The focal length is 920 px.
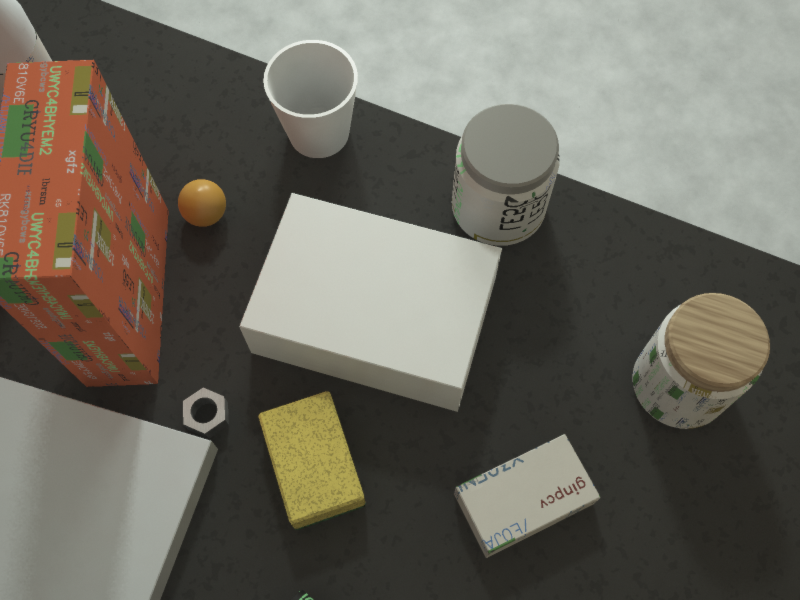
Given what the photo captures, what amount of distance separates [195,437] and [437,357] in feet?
0.629

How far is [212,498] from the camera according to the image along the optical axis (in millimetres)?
705

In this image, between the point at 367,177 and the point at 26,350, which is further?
the point at 367,177

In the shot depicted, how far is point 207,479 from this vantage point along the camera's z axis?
71.1 cm

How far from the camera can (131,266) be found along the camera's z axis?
0.678 m

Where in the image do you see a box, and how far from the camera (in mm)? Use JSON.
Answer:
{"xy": [526, 495], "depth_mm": 676}

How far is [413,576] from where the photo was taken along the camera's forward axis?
0.682 metres

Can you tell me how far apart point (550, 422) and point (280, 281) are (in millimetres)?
238

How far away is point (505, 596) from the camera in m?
0.676

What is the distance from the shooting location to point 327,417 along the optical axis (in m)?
0.696

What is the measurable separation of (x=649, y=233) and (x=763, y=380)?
153 mm

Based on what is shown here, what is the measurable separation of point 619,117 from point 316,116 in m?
1.019

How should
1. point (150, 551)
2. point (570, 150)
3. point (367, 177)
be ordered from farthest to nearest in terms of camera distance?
point (570, 150) > point (367, 177) > point (150, 551)

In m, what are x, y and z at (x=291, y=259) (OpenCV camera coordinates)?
(-0.084, -0.031, 0.716)

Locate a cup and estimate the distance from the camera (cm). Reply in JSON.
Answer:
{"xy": [311, 91], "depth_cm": 82.0}

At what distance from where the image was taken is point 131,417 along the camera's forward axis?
2.303ft

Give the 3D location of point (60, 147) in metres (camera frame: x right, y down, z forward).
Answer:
(-0.214, -0.096, 0.582)

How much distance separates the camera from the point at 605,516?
2.291 ft

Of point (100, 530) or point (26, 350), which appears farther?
point (26, 350)
